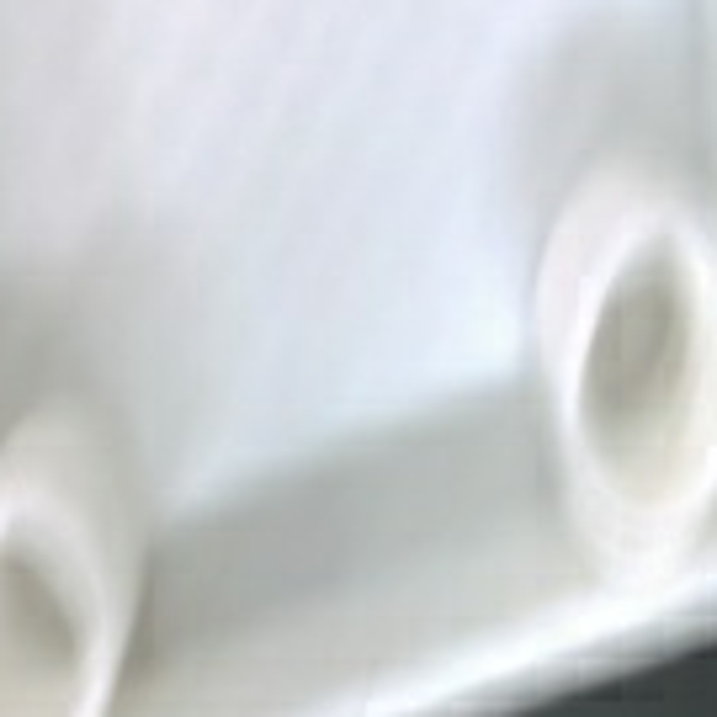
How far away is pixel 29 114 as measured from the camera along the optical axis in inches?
6.22

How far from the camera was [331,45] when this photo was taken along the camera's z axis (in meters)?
0.16

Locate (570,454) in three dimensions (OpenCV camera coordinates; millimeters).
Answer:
(43, 11, 170)

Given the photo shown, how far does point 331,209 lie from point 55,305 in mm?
54

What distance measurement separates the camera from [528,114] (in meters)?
0.16

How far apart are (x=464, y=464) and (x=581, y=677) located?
1.59 inches

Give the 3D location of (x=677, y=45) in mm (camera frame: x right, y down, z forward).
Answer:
(61, -33, 160)

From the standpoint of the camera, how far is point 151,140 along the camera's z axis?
16.0cm

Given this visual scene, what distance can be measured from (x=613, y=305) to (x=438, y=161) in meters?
0.04

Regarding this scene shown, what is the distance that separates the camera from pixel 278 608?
0.17 metres

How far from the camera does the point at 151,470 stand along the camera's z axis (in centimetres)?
16.9

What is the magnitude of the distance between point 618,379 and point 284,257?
0.07 metres

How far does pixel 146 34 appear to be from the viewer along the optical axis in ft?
0.51

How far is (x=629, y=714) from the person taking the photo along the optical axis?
0.18 meters

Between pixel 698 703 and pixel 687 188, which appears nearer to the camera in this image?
pixel 687 188

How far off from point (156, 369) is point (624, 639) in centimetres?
10.5

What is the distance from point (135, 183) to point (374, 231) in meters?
0.05

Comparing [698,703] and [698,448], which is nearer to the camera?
[698,448]

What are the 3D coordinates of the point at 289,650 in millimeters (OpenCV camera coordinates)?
(-14, 34, 172)

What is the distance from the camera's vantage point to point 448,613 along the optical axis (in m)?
0.17
